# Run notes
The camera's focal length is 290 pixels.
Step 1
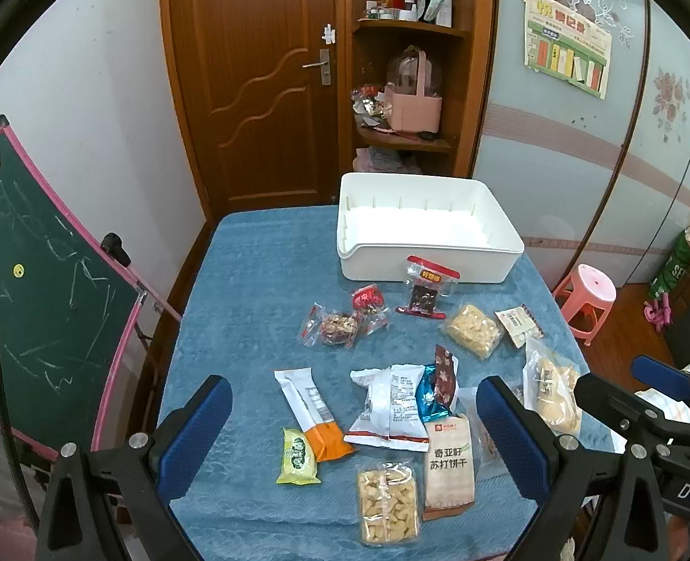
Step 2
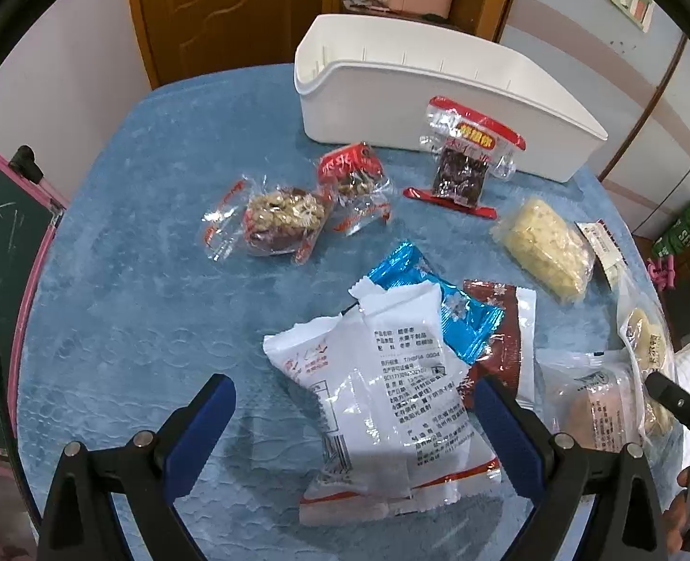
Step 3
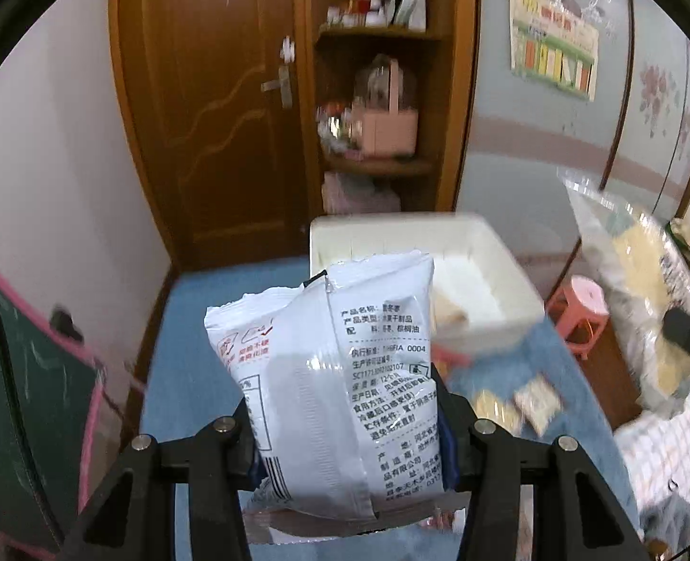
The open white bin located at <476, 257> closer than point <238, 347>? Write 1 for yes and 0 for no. 0
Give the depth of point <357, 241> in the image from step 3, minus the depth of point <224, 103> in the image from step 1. -69.3 cm
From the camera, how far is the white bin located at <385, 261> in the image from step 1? 44.9 cm
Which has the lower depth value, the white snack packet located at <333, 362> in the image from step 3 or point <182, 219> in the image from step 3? The white snack packet located at <333, 362> in the image from step 3
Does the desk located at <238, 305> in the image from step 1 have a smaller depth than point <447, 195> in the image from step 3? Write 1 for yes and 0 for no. 1
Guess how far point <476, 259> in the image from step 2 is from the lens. 19.3 cm
